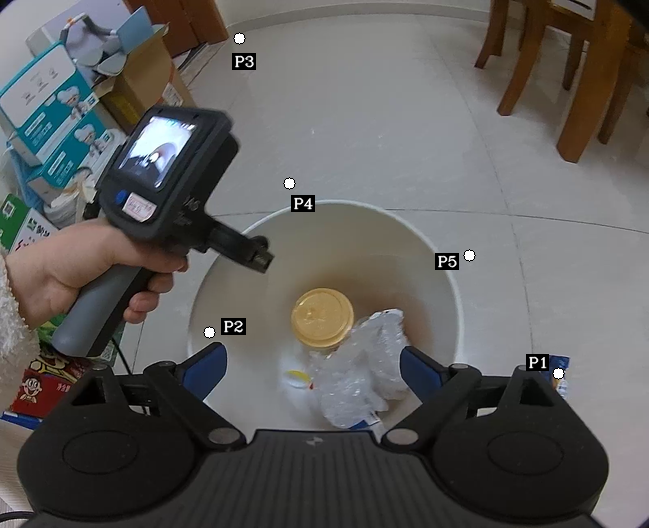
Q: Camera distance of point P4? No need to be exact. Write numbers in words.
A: Sixty-seven centimetres
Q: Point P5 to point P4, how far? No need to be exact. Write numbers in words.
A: Forty-two centimetres
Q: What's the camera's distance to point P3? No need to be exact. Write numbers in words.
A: One hundred nineteen centimetres
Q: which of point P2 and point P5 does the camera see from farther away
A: Point P5
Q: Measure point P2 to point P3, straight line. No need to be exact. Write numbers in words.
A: One hundred sixty-two centimetres
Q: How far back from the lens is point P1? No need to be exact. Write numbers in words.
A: Thirty-five centimetres
